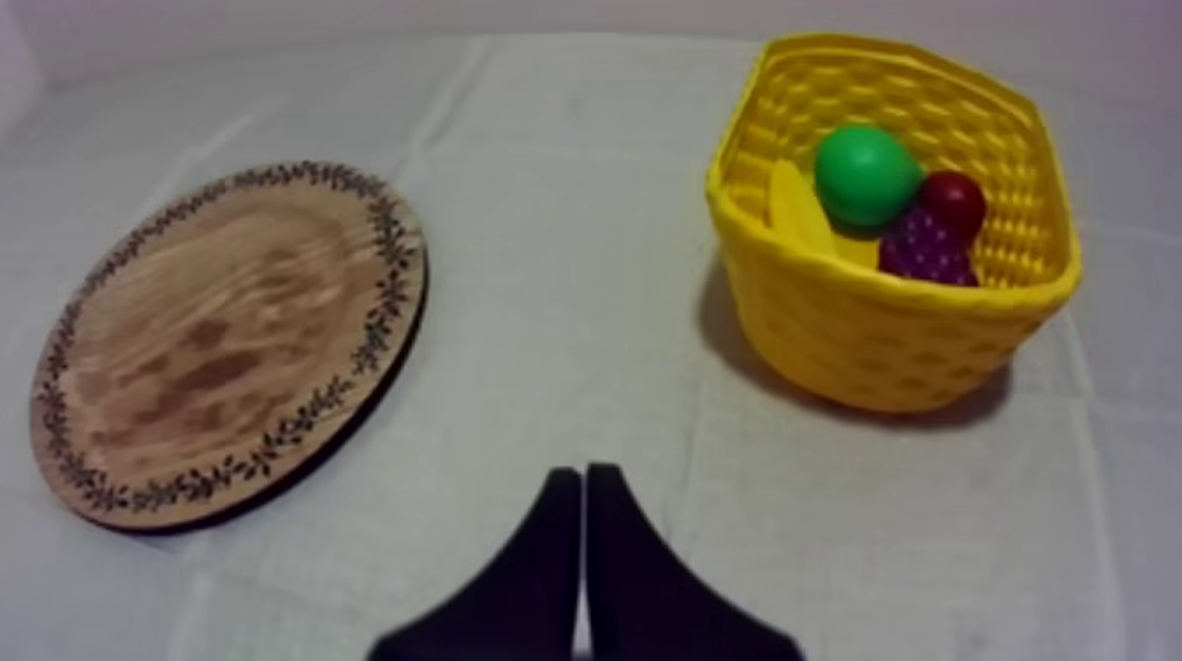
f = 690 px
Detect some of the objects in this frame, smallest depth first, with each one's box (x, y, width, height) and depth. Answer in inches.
1. yellow basket: [707, 35, 373, 376]; 10.9 in
2. purple toy grapes: [879, 206, 99, 81]; 13.6 in
3. red ball: [918, 171, 69, 75]; 14.5 in
4. round wooden board: [30, 162, 396, 369]; 14.8 in
5. green ball: [814, 125, 108, 105]; 15.0 in
6. yellow toy banana: [769, 160, 109, 109]; 16.3 in

